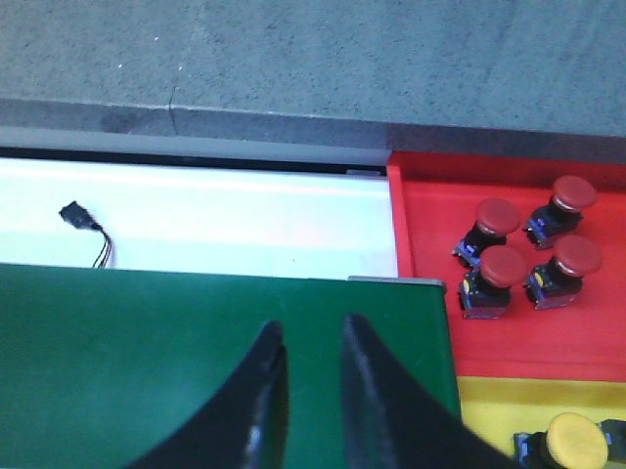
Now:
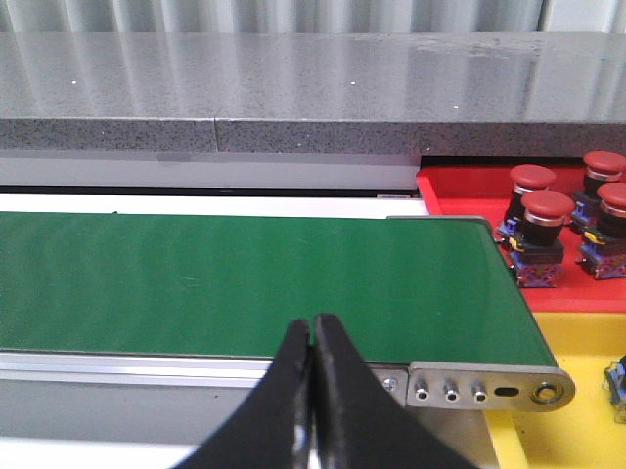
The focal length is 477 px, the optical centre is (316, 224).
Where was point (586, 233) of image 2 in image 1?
[535, 273]
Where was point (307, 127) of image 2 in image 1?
[274, 120]
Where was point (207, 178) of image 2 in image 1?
[168, 149]
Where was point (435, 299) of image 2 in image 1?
hidden
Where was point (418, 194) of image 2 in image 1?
[388, 173]
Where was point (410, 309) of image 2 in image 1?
hidden
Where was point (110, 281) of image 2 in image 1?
[91, 379]
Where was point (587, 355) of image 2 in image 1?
[508, 407]
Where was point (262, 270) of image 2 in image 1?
[232, 362]
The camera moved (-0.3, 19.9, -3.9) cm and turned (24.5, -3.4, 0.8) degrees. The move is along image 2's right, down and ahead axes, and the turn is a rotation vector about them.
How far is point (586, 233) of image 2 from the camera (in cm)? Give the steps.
In image 1: (535, 273)
Lens distortion: small
With the camera's turn undone = (535, 273) rotated by (-24.5, 3.4, -0.8) degrees = (610, 505)
Disparity in y = 505 - 233 = 272 px
Pixels from centre = 505 - 224 = 281 px
Depth = (focal length · move down - pixels from centre · move ahead) / disparity = (477 · 19.9 - 281 · (-3.9)) / 272 = (9492.3 - (-1095.9)) / 272 = 10588.2 / 272 = 38.9 cm
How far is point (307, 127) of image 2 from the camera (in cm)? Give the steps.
In image 1: (274, 120)
Lens distortion: small
With the camera's turn undone = (274, 120) rotated by (-24.5, 3.4, -0.8) degrees = (303, 328)
Disparity in y = 328 - 127 = 201 px
Pixels from centre = 328 - 224 = 104 px
Depth = (focal length · move down - pixels from centre · move ahead) / disparity = (477 · 19.9 - 104 · (-3.9)) / 201 = (9492.3 - (-405.6)) / 201 = 9897.9 / 201 = 49.2 cm
